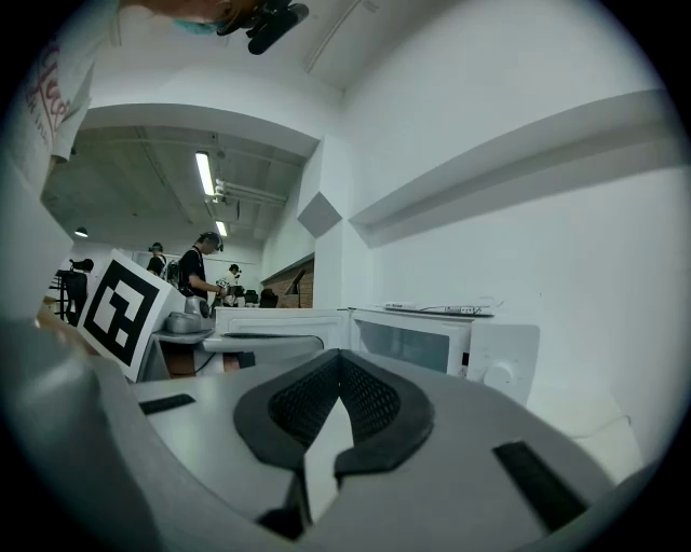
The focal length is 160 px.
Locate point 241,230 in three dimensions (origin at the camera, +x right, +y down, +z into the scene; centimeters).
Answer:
(-364.9, -154.5, 504.7)

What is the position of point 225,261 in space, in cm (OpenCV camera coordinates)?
(-418.5, -44.5, 491.4)

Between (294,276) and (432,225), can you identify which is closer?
(432,225)

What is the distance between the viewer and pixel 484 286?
456mm

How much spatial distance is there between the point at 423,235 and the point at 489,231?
0.907 feet

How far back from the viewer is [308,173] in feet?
3.641

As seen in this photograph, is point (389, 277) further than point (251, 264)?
No

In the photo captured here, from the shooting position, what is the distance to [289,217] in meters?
2.517

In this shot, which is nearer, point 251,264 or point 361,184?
point 361,184

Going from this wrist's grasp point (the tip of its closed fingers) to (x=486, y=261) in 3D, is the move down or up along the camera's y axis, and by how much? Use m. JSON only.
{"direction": "up", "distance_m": 0.097}

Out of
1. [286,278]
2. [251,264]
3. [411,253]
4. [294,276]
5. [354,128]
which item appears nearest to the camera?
[411,253]

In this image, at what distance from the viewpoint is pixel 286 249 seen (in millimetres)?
2406

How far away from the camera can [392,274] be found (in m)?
0.816

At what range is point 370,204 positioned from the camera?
2.456ft

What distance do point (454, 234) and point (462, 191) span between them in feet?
0.594

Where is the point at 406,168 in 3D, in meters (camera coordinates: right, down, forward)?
(0.246, -0.428, 0.571)

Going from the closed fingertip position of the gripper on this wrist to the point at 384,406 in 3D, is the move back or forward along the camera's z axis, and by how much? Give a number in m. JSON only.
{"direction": "back", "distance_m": 0.042}

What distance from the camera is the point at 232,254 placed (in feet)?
16.037

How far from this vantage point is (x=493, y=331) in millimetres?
174

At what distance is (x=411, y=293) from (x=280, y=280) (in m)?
2.989

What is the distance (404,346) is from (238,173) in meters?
3.893

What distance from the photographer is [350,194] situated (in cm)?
91.2

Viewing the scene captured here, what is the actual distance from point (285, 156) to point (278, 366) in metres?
3.150

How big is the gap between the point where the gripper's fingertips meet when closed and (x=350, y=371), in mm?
18

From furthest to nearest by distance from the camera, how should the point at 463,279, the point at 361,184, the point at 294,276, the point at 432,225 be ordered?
the point at 294,276 > the point at 361,184 > the point at 432,225 > the point at 463,279

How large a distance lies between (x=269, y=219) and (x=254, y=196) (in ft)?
4.386

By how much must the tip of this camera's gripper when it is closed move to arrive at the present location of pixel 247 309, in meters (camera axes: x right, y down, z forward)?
(-0.220, 0.030, 0.235)
